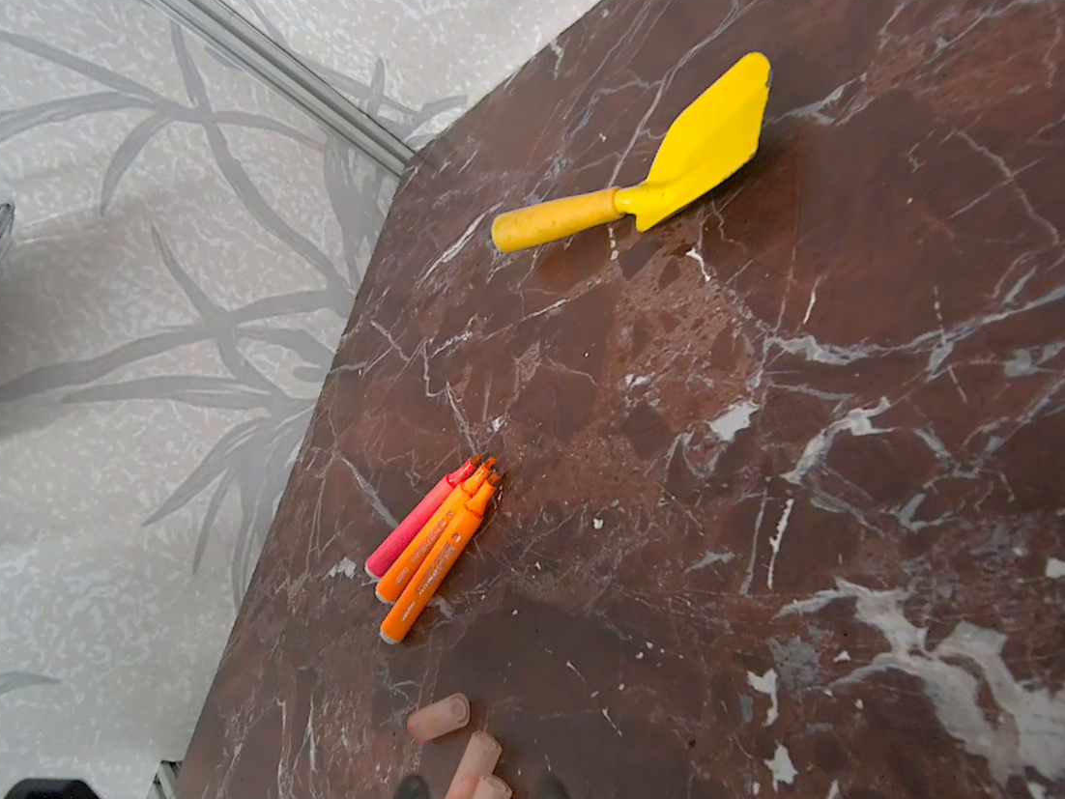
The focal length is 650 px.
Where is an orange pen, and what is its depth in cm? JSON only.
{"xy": [467, 518], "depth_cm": 39.0}
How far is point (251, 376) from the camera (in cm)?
76.8
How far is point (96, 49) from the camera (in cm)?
68.9
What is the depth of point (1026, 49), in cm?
23.5
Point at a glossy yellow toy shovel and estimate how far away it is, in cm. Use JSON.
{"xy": [711, 140], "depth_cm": 33.2}
